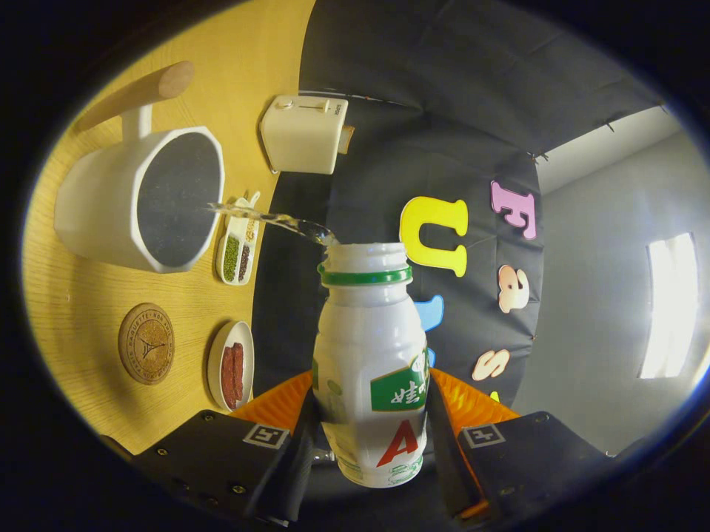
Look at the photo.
As far as I can tell, the white plastic bottle @ <369, 354> is 89 millimetres from the camera.
Between the spot at <522, 231> and the spot at <246, 175>, the nearer to the camera turns out to be the spot at <246, 175>.
The range from the camera to the spot at <437, 260> is 928 millimetres.
The white toaster @ <304, 134> sits 413 millimetres from the camera.
Of the spot at <461, 267> and the spot at <314, 155>, the one in front from the camera's view is the spot at <314, 155>.
The z-distance from the camera to the spot at <510, 148> is 1163 millimetres.
The camera sees the spot at <555, 396> at a depth of 1170 millimetres.
The 3D distance between the white plastic bottle @ <369, 354> and the white toaster @ <304, 134> comes to 485 millimetres.
